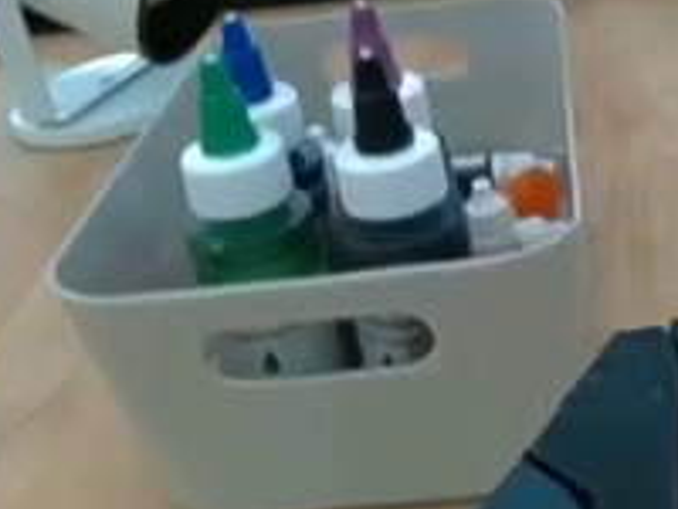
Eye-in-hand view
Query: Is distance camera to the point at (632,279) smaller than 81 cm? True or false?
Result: True.
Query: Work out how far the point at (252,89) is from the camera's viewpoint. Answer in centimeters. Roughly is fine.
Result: Around 32 cm.
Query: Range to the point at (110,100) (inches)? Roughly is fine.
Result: Around 24 in.
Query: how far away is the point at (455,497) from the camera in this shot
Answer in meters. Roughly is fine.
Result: Around 0.31 m.
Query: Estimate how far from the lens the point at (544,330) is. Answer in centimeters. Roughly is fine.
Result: Around 28 cm.
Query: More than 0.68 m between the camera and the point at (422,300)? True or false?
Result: False.
